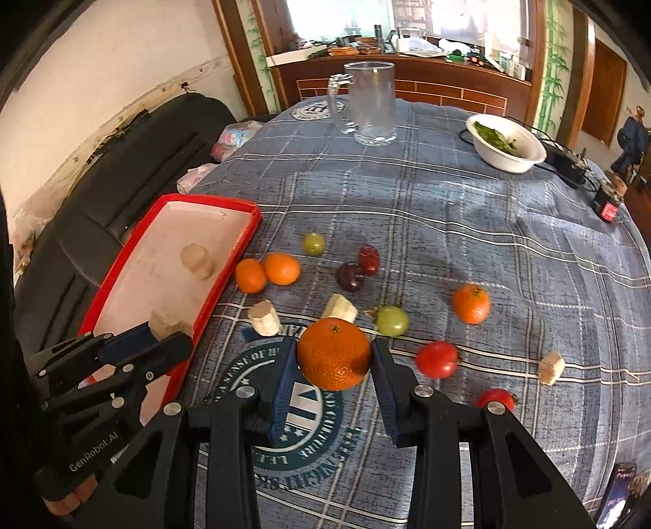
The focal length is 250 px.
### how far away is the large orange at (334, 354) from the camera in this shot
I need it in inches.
4.1 inches

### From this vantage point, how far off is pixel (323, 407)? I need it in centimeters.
18.7 centimeters

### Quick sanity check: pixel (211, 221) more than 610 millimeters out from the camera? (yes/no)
no

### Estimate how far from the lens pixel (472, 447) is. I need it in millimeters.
62 millimeters

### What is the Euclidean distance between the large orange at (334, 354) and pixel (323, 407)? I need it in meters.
0.111 meters

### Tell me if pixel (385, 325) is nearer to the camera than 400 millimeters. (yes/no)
yes

